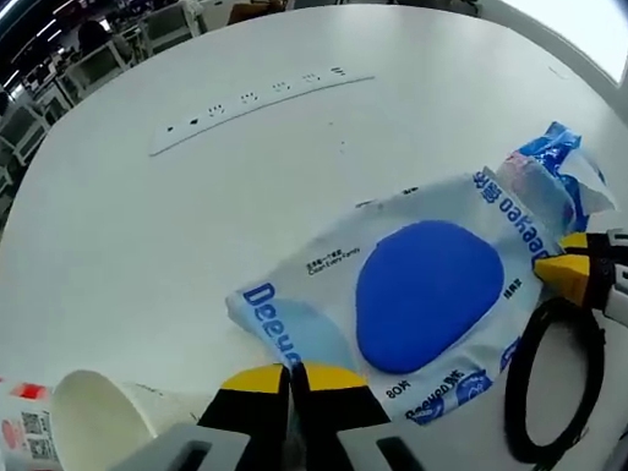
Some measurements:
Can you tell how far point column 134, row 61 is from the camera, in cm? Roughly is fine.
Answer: 168 centimetres
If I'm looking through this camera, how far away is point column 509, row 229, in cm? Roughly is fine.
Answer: 15 centimetres
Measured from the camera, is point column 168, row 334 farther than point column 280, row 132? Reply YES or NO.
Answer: NO
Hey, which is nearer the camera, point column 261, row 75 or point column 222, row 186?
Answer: point column 222, row 186
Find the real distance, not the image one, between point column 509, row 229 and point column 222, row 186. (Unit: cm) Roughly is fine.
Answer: 23 centimetres
